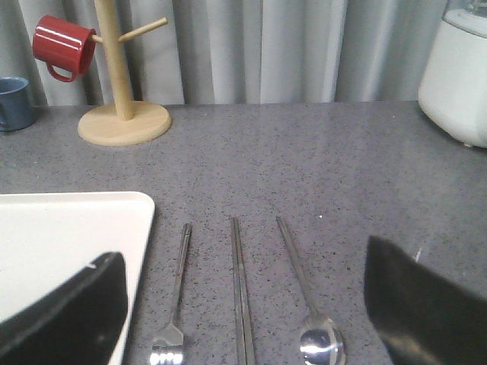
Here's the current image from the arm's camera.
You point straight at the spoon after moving 62 mm to the right and 172 mm down.
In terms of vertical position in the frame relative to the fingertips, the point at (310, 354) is further down.
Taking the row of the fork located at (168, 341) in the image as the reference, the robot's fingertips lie above it.
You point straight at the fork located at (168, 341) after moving 64 mm to the left and 168 mm down.
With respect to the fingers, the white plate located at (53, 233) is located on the left.
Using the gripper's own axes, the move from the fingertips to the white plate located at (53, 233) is 211 mm to the left, 136 mm down and 265 mm forward.
